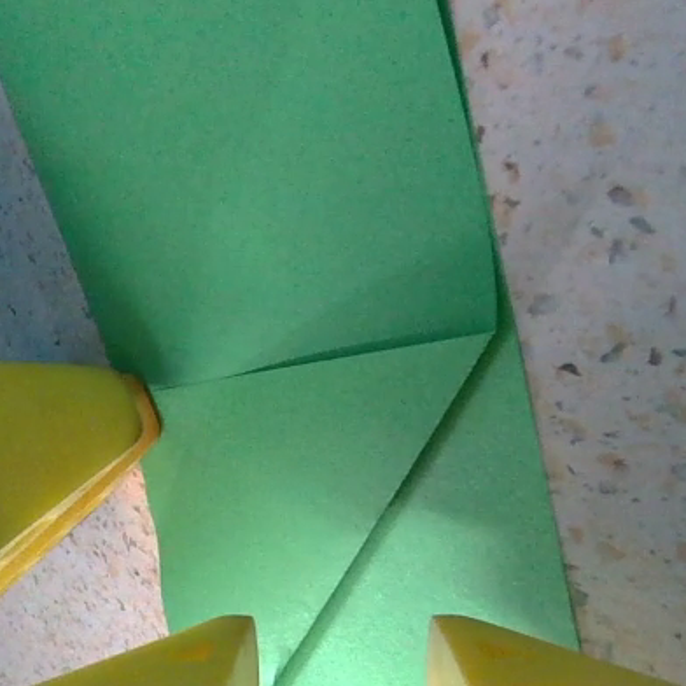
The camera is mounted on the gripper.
1. What does the arm have to do, in the gripper's frame, to bring its fingertips to the green paper sheet located at 249,142? A rough figure will do.
1 cm left, 6 cm up, 4 cm forward
